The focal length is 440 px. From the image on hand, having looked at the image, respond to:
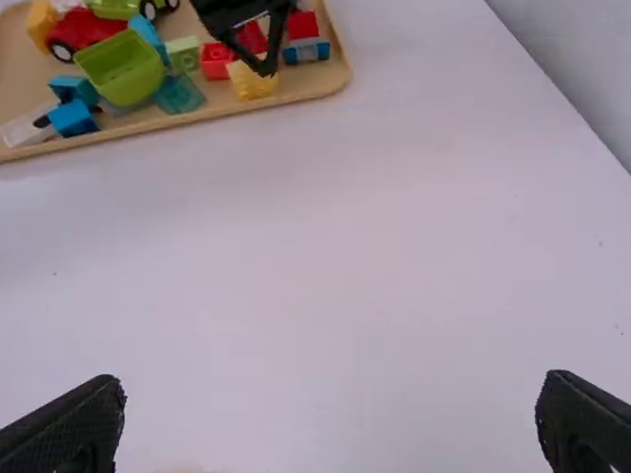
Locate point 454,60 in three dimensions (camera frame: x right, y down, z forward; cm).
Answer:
(14.3, -18.1, 44.3)

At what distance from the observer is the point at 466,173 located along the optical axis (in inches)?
14.35

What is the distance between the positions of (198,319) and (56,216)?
167 mm

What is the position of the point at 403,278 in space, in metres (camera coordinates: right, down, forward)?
(0.064, 0.031, 0.318)

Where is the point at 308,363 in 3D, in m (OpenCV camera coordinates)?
(-0.004, 0.084, 0.291)

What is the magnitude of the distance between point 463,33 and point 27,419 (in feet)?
1.670

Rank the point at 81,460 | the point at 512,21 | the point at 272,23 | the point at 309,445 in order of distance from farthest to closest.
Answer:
1. the point at 512,21
2. the point at 272,23
3. the point at 309,445
4. the point at 81,460

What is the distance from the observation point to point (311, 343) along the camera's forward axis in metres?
0.298

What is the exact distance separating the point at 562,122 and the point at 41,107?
1.606ft

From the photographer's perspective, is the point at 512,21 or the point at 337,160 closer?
the point at 337,160

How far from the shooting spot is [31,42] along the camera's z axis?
1.675ft

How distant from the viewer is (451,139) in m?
0.386

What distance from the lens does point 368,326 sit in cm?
30.1

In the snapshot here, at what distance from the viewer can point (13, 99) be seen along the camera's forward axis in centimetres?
45.8

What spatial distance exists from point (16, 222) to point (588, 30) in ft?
1.748

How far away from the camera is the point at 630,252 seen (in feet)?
1.033

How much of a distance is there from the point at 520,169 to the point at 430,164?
7.6cm

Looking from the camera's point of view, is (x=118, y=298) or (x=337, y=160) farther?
(x=337, y=160)

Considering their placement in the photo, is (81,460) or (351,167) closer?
(81,460)

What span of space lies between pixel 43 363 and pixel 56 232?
0.367 feet

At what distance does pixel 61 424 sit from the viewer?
7.6 centimetres

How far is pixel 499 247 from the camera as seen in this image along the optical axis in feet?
1.066

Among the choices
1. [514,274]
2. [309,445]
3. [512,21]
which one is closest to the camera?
[309,445]
